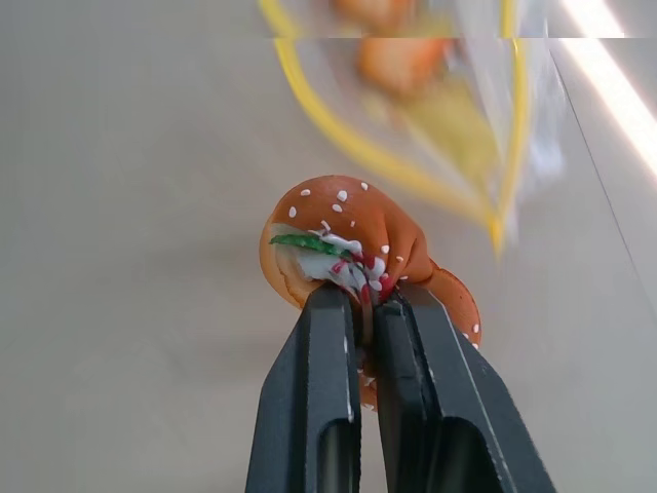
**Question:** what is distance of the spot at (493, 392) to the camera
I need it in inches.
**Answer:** 2.4 in.

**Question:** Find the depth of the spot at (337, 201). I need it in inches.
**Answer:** 3.6 in.

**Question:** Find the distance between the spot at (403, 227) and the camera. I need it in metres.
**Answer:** 0.094 m.

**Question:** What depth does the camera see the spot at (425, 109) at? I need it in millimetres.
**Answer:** 207 mm.

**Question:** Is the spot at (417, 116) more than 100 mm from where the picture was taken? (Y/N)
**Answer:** Y.

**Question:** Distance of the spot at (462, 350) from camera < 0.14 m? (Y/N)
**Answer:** Y.

